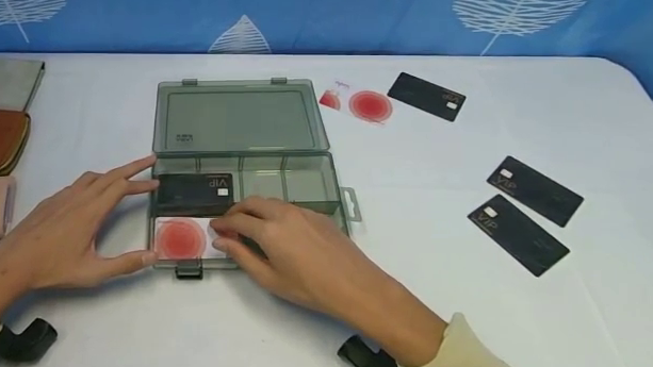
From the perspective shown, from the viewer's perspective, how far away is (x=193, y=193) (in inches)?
21.61

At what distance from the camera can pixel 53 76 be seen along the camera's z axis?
0.58 meters

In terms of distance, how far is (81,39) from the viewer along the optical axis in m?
0.60

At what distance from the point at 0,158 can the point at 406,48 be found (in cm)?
55.4

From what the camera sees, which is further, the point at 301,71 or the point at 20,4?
the point at 301,71

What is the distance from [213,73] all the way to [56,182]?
25.5 cm

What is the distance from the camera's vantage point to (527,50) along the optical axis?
2.420 ft

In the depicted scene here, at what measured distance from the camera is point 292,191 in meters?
0.58

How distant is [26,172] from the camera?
0.52 metres

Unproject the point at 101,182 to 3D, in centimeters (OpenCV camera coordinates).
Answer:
(-21.9, 0.3, 46.9)

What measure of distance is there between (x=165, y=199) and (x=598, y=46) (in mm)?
602

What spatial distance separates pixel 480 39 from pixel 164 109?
429mm

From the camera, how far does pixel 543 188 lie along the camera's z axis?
0.64m

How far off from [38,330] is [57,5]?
0.42 metres

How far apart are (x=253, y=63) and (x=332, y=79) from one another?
0.11 metres

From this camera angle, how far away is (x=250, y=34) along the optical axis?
0.66m

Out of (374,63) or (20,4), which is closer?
(20,4)

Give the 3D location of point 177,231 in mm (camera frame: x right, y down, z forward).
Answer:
(-150, 57, 511)

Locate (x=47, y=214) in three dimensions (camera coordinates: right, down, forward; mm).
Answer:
(-260, 39, 438)

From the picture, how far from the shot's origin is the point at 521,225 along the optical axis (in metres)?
0.61
